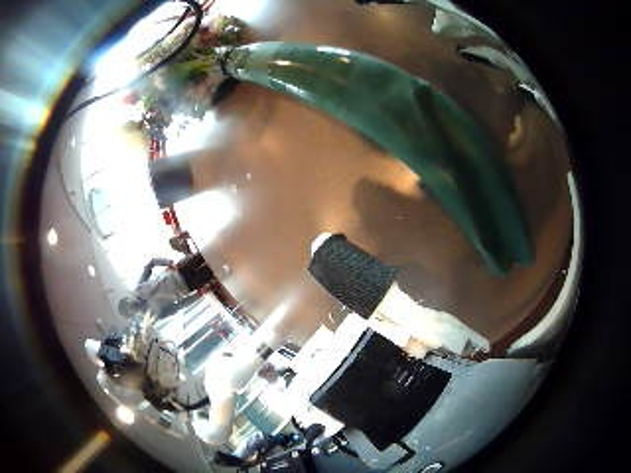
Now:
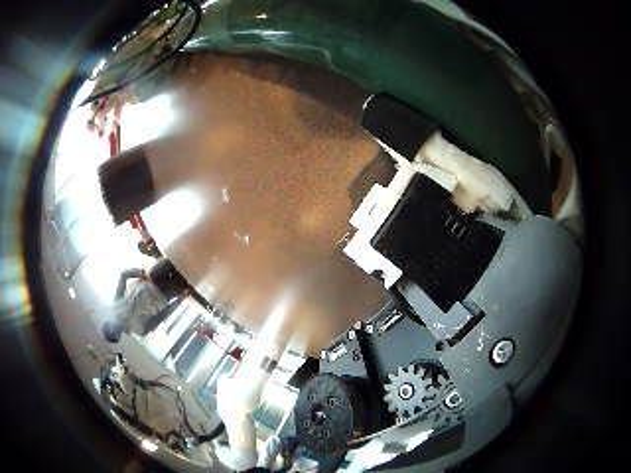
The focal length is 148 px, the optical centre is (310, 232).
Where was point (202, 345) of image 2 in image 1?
[215, 343]
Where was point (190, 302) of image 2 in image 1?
[212, 300]
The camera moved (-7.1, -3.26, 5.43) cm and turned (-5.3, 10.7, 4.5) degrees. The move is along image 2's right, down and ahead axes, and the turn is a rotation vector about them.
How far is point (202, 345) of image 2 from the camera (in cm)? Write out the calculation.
Match in image 1: (215, 343)
Lens distortion: too large to triangulate
Depth ≈ 308.4 cm
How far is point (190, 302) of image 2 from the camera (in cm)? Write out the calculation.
Match in image 1: (212, 300)
Lens distortion: too large to triangulate
Depth ≈ 379.3 cm
